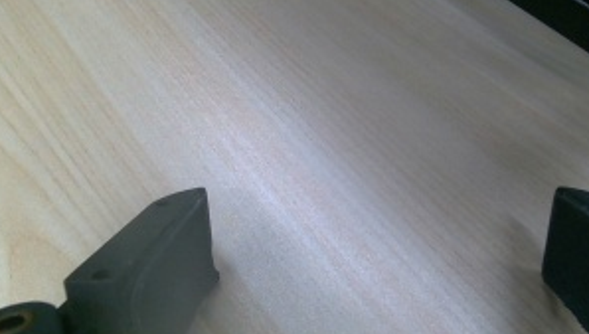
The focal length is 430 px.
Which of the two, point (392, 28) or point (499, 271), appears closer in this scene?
point (499, 271)

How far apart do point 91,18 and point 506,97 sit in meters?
0.140

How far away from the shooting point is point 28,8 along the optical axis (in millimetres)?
164

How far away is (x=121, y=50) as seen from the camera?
0.149m

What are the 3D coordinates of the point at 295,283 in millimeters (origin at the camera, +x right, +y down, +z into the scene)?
(0, 28, 101)

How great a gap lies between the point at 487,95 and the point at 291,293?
8.1cm

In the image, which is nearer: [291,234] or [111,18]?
[291,234]

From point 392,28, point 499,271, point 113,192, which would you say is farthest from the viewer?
point 392,28

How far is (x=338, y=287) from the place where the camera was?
0.327ft

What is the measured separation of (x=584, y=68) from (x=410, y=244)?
82 millimetres

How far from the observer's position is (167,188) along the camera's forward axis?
119 mm

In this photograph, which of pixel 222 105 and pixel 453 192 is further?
pixel 222 105

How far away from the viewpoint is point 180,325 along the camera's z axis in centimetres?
7.4

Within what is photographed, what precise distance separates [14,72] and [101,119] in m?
0.039

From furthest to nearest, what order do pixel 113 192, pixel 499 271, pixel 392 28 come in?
1. pixel 392 28
2. pixel 113 192
3. pixel 499 271

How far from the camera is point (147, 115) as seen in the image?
133 millimetres

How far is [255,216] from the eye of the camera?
112 mm

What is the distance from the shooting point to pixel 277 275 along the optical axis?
0.338 feet

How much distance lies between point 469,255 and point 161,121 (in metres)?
0.094

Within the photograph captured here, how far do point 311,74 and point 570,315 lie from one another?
0.315ft

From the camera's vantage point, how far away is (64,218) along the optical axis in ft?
0.386

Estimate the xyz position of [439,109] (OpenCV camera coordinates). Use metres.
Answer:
(0.043, -0.017, 0.123)

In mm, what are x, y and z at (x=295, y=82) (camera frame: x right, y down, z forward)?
(1, -26, 134)
